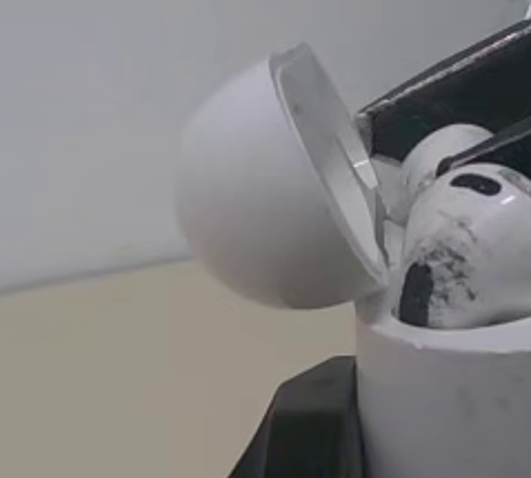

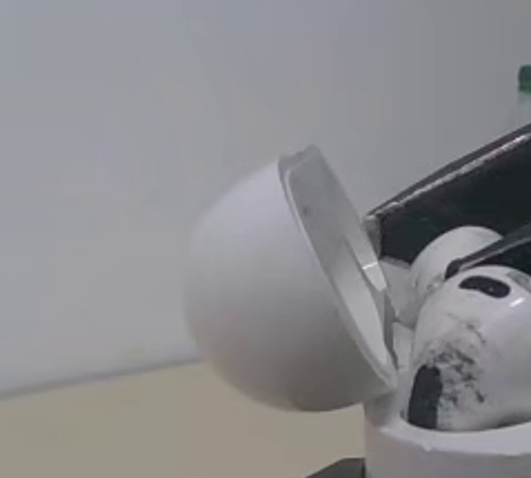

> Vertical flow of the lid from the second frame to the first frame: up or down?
up
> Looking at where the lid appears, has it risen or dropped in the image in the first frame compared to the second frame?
risen
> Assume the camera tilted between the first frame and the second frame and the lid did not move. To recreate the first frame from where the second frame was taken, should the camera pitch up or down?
down
